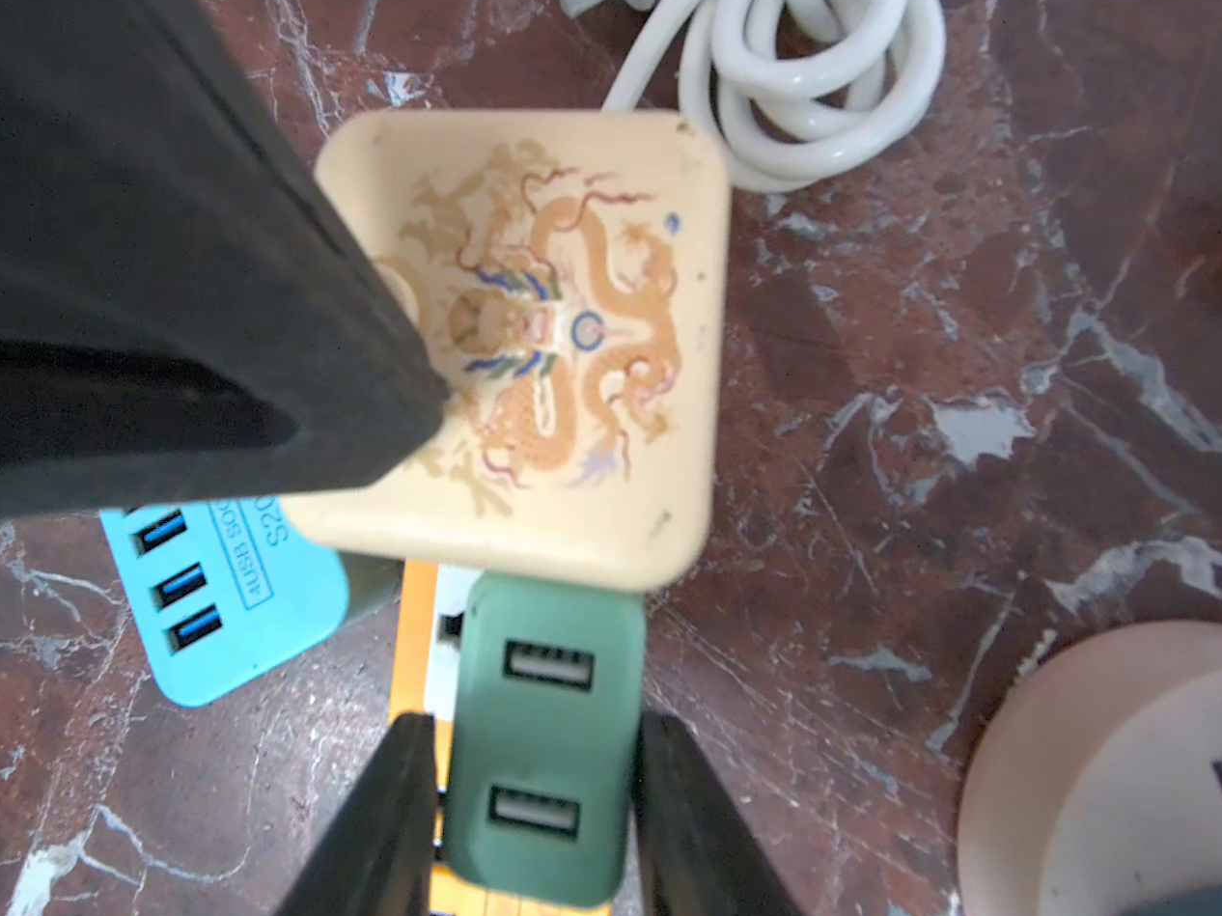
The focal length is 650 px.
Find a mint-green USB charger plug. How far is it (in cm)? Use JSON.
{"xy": [549, 668], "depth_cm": 8.7}
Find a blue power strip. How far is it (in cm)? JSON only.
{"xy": [235, 588], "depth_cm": 14.4}
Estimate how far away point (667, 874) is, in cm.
7.4
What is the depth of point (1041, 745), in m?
0.13
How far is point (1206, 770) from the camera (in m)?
0.12
